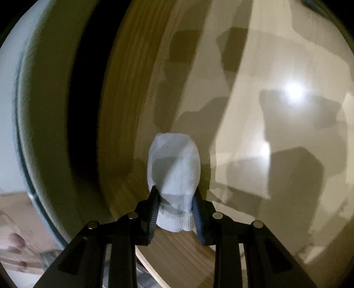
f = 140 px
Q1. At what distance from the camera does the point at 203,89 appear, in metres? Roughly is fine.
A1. About 0.12 metres.

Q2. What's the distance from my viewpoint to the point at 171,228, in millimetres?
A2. It's about 100 millimetres away.

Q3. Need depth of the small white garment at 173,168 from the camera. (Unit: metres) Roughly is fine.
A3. Roughly 0.09 metres from the viewpoint.

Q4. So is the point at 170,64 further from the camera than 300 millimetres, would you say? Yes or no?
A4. no

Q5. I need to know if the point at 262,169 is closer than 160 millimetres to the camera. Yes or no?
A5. yes

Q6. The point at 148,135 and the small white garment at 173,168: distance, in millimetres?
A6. Just about 106 millimetres.

